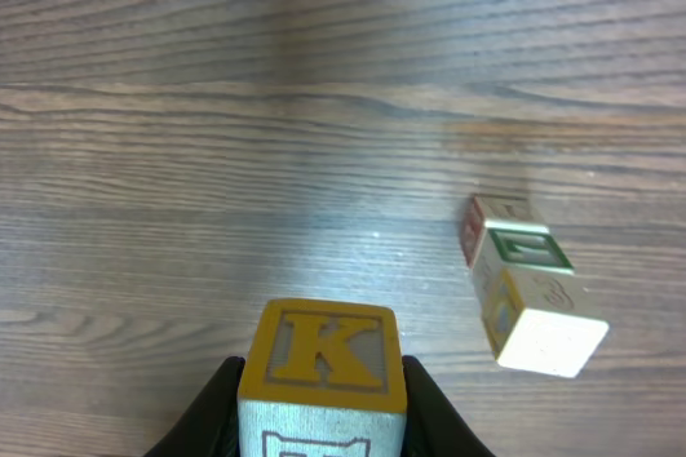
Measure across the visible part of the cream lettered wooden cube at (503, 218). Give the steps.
Actual size ≈ 3.8 cm
Edges: (460, 238), (530, 206)
Size in pixels = √((530 − 460)² + (238 − 206)²) = 77 px
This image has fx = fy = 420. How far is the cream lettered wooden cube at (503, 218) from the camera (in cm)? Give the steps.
Depth = focal length × actual size ÷ size in pixels = 420 × 3.8 ÷ 77 = 20.7 cm
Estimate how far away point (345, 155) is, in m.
0.220
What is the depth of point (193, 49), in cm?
20.0
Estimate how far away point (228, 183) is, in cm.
23.6
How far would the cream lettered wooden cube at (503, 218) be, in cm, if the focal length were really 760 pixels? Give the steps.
Depth = focal length × actual size ÷ size in pixels = 760 × 3.8 ÷ 77 = 37.5 cm
